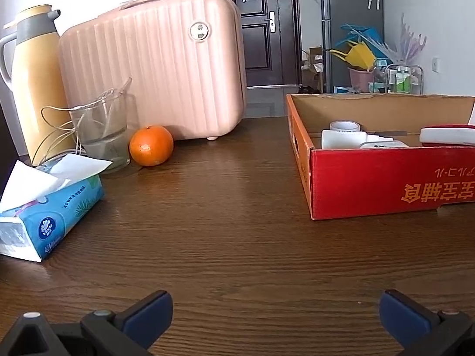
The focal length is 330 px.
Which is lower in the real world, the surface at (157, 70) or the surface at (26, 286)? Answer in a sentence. It's the surface at (26, 286).
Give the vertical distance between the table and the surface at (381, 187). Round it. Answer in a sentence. Its height is 0.03 metres.
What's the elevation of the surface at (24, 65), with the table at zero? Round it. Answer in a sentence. Its height is 0.20 metres.
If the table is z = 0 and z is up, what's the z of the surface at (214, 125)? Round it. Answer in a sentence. It's 0.03 metres up.
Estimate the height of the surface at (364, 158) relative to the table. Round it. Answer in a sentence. It's 0.06 metres up.
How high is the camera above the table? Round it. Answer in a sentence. The camera is at 0.17 metres.
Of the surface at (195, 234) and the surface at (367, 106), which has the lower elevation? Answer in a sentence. It's the surface at (195, 234).
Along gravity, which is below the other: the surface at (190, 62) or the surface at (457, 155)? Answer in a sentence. The surface at (457, 155) is lower.
